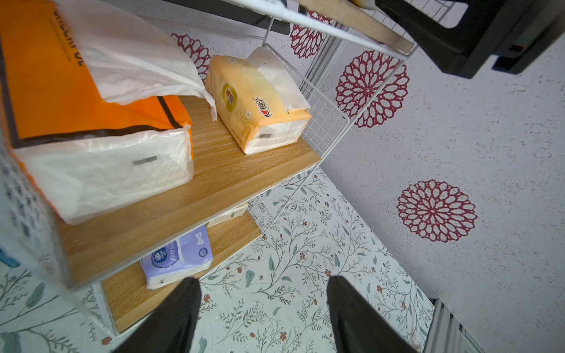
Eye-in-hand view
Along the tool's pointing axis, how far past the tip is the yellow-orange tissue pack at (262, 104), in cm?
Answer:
Around 17.1 cm.
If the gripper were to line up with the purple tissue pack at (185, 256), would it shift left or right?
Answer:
Left.
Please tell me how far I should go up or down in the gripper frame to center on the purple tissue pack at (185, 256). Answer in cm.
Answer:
Down 16.7 cm.
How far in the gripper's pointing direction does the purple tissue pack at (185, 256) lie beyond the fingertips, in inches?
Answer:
Around 6.6 in.
